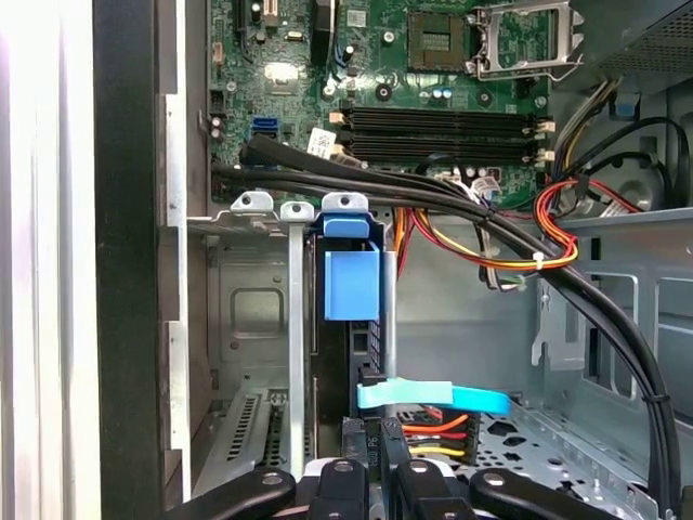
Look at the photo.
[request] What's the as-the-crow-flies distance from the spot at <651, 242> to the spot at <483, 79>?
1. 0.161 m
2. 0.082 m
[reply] 1. 0.161 m
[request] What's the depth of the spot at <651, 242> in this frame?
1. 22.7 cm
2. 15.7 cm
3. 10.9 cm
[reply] 1. 22.7 cm
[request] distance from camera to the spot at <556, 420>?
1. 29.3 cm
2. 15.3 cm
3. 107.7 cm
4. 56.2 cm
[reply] 1. 29.3 cm
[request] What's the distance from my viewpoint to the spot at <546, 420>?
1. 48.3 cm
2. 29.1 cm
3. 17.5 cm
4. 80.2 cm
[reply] 2. 29.1 cm
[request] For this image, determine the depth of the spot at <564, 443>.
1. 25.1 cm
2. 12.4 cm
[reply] 1. 25.1 cm
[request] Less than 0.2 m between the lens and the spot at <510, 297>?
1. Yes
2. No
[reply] 2. No
